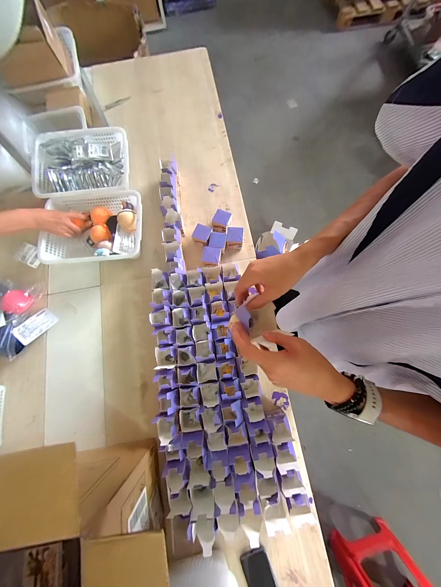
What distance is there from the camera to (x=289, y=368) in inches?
10.71

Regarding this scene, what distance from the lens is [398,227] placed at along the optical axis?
0.257 meters

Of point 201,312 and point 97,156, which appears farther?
point 97,156

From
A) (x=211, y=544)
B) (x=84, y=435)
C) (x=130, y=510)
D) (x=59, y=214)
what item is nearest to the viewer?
(x=130, y=510)

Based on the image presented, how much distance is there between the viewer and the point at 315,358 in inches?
10.87

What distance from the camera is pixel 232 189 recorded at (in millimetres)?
846

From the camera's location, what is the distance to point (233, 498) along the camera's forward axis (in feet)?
1.781

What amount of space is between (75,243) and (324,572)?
1302 mm

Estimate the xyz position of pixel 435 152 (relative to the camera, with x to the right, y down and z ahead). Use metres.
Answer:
(0.224, -0.147, 0.209)

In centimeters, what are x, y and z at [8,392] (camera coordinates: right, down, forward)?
(-72.7, 34.1, 68.7)

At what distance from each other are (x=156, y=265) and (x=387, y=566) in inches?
85.91

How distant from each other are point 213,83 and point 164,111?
29.0 centimetres

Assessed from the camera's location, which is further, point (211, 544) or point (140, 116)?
point (140, 116)

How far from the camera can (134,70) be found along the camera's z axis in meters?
1.008

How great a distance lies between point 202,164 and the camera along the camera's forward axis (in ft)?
2.898

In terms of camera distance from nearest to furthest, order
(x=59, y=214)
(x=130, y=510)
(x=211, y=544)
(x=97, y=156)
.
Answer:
(x=130, y=510)
(x=211, y=544)
(x=59, y=214)
(x=97, y=156)

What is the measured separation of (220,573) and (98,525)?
1.127 feet

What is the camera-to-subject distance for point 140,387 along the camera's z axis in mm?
671

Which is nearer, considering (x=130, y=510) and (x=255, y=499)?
(x=130, y=510)

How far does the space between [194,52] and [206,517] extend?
1.893m

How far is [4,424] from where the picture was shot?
2.146 ft

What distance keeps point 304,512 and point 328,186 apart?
7.245 ft

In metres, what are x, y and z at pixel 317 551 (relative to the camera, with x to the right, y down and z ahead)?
(0.277, 0.739, 0.574)
